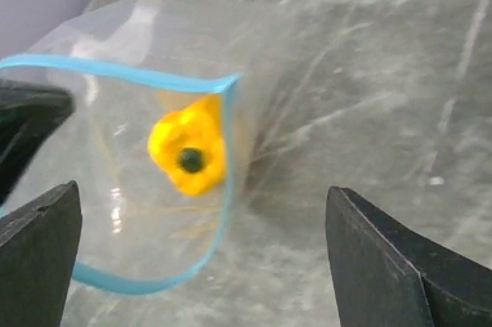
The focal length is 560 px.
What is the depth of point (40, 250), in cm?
11.7
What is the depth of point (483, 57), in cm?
40.1
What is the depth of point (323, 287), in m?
0.423
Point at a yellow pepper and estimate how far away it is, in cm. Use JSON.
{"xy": [186, 148], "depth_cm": 44.2}
